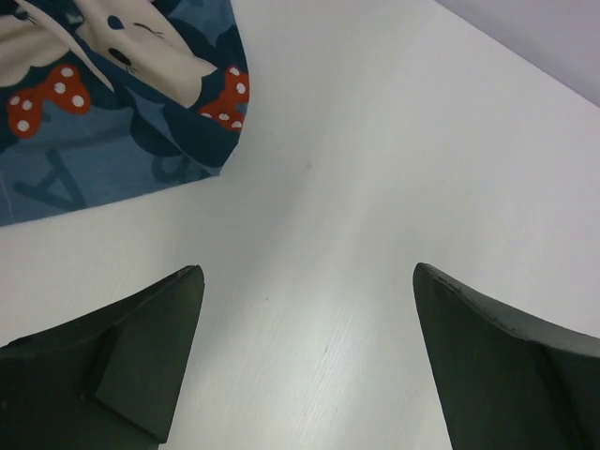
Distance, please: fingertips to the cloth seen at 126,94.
About 27.0cm.

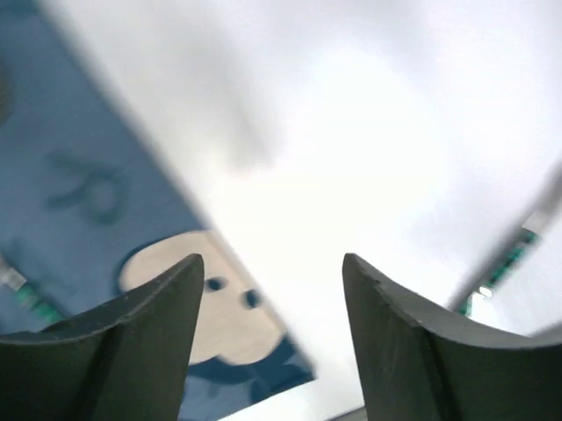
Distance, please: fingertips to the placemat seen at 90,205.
About 17.0cm.

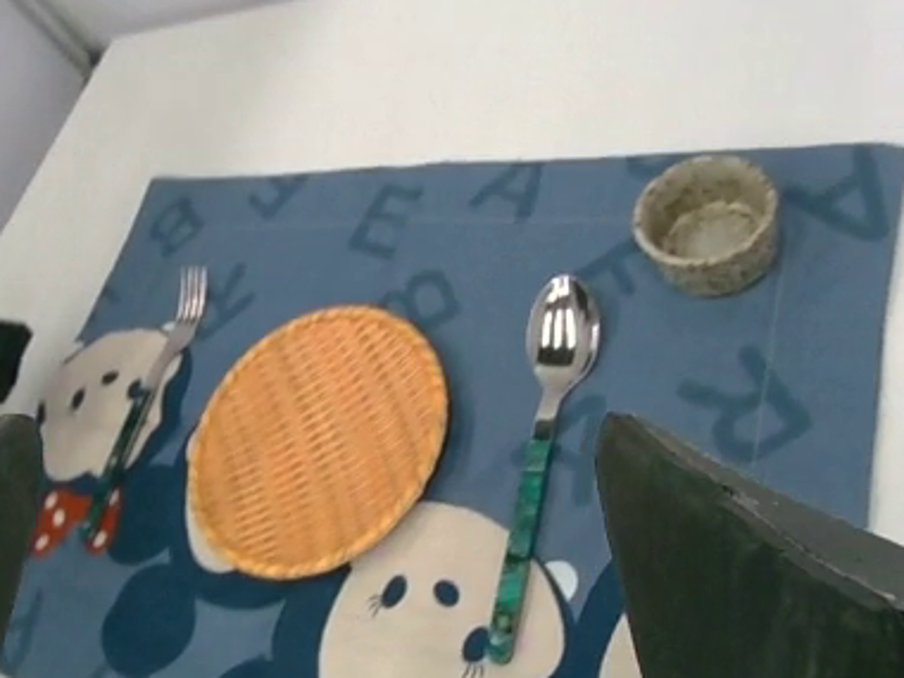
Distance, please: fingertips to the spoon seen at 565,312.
About 39.0cm.

